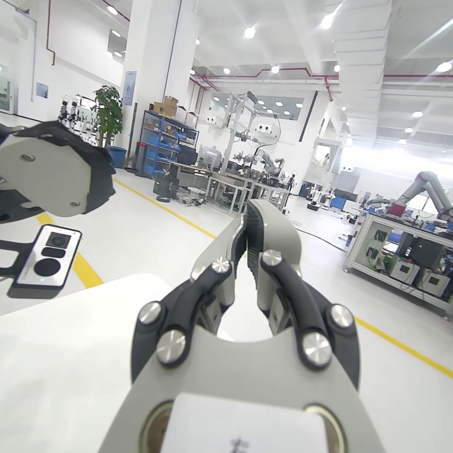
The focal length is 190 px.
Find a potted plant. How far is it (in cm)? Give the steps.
Location: (107, 103)
Opposite edges: (96, 115), (121, 114)
Span in pixels = sqrt((121 - 96)^2 + (115 - 114)^2) = 25 px
Actual span: about 57.2 cm
Depth = focal length * actual span / span in pixels = 190 * 57.2 / 25 = 434.7 cm
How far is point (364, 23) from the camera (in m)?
3.250
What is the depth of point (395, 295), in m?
2.568
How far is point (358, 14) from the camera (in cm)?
315.2
